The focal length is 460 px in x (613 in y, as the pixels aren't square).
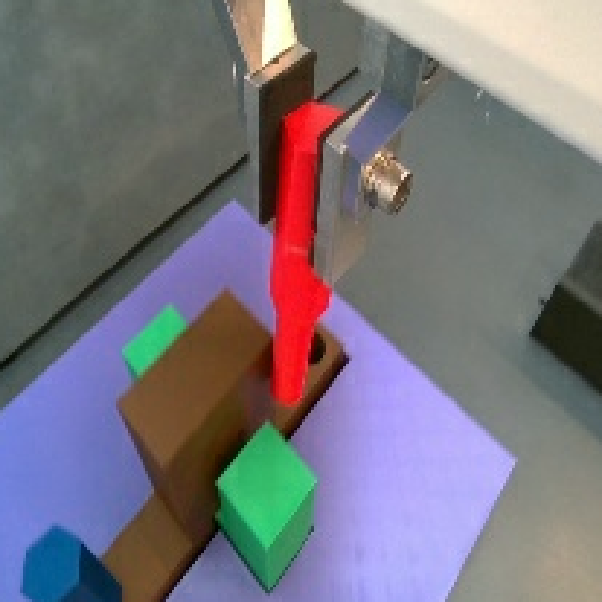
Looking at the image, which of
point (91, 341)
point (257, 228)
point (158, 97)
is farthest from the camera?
point (158, 97)

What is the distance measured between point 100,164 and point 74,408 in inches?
6.86

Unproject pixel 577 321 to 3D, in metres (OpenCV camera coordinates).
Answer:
(0.193, 0.011, 0.327)

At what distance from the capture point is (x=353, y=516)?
0.235m

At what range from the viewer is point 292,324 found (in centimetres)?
17.4

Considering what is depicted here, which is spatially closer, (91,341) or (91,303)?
(91,341)

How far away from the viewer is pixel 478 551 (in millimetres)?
281

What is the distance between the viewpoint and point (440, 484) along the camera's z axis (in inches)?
9.63

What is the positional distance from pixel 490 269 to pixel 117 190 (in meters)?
0.317

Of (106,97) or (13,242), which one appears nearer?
(13,242)

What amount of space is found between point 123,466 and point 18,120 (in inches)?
8.89

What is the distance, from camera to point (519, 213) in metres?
0.428

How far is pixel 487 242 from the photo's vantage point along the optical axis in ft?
1.342

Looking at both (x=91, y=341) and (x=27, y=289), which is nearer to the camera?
(x=91, y=341)

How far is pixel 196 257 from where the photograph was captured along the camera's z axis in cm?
31.6

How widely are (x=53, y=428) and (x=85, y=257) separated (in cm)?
14.1

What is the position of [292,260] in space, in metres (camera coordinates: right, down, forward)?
(-0.003, -0.010, 0.155)

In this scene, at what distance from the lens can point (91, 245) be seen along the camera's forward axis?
0.363 m

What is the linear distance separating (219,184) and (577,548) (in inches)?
13.81

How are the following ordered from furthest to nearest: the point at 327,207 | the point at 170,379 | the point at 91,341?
1. the point at 91,341
2. the point at 170,379
3. the point at 327,207

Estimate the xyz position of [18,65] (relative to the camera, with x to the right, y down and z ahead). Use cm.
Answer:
(-21.3, -13.3, 33.3)

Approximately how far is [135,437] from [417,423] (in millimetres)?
156

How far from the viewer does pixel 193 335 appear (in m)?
0.187
